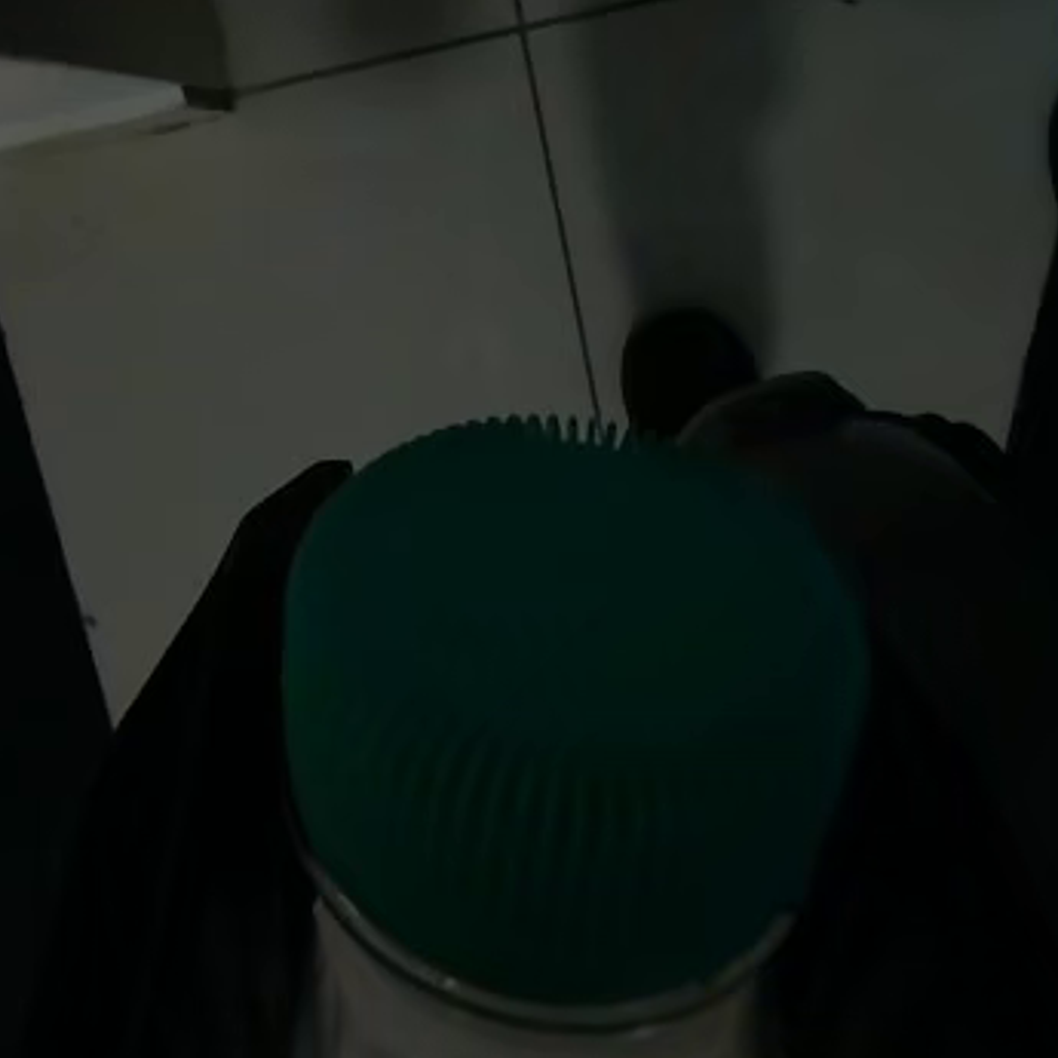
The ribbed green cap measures 3.1 centimetres across.
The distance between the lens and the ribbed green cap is 6.6 centimetres.
